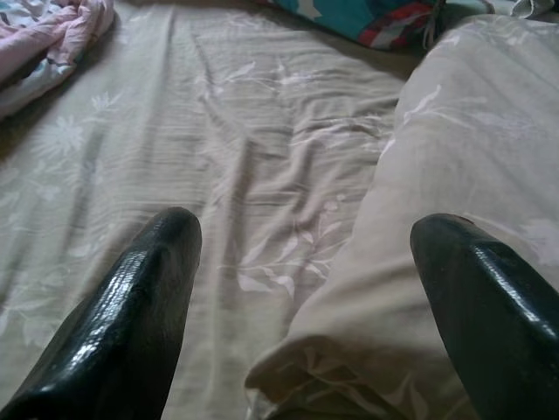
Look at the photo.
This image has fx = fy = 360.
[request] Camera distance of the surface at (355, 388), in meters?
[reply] 0.274
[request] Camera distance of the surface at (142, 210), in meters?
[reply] 0.455
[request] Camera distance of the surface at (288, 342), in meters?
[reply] 0.272
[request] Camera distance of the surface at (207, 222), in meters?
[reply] 0.446
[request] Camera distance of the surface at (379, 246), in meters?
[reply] 0.306
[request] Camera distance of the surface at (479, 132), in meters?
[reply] 0.394
